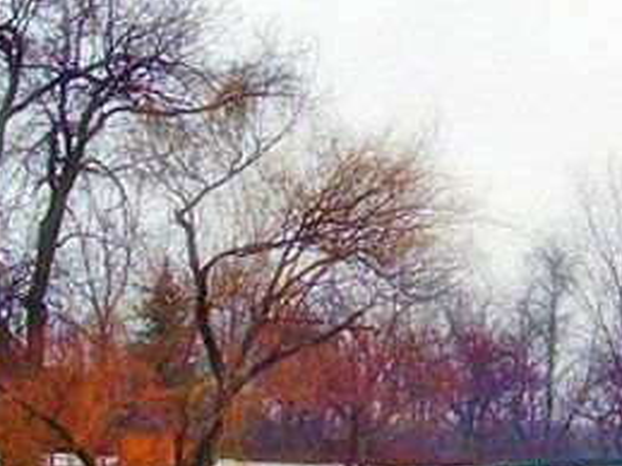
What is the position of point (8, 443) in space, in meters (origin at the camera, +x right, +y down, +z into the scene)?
(-3.06, 2.13, 19.16)

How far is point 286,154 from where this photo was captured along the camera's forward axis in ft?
63.0

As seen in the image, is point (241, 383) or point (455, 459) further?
point (455, 459)

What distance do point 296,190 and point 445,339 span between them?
3339 mm

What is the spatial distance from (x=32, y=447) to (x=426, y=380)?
14.5 ft

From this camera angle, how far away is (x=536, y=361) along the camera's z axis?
78.7 feet

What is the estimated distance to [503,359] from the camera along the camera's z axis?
23306mm

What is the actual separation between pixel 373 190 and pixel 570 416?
6.57 m

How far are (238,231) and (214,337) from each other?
43.3 inches

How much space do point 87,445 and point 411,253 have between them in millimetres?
3781

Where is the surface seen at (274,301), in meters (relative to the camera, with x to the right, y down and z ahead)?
(-0.35, 0.68, 18.55)

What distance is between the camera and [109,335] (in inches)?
769

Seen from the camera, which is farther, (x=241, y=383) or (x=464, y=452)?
(x=464, y=452)

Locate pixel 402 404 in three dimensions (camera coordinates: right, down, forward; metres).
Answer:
(1.01, 1.91, 20.85)

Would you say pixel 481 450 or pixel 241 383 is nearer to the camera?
pixel 241 383

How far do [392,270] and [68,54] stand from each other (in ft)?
18.9

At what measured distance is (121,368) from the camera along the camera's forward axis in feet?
62.8

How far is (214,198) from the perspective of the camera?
1924 centimetres

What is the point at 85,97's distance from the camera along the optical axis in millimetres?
22185

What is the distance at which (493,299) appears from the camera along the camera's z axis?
23306 millimetres

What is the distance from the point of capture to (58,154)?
2224 cm
